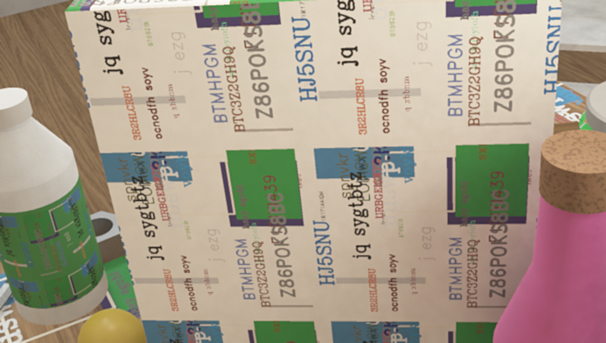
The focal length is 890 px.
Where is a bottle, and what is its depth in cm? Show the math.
Position in the image: (44, 221)
Endpoints: (5, 89), (67, 321)
Span in the image = sqrt((67 - 5)**2 + (321 - 89)**2) = 240 px
Real span ~ 16.6 cm
Distance = focal length * real span / span in the image = 890 * 16.6 / 240 = 61.6 cm
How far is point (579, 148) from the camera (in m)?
0.320
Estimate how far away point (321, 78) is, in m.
0.348
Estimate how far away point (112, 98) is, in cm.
36.4
